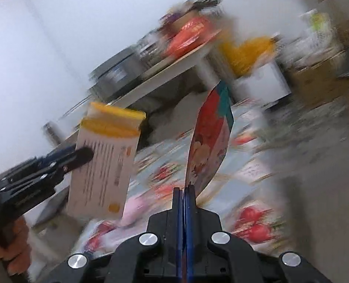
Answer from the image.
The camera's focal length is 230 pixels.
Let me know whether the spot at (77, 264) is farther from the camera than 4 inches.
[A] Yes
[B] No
B

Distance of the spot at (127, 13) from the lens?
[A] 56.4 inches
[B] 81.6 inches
B

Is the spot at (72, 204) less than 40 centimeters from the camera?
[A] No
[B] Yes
B

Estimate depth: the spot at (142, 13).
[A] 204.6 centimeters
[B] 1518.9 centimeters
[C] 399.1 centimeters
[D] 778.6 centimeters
A

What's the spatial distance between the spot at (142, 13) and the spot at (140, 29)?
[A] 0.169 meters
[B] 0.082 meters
A

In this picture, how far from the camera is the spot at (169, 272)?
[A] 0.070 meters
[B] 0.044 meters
A

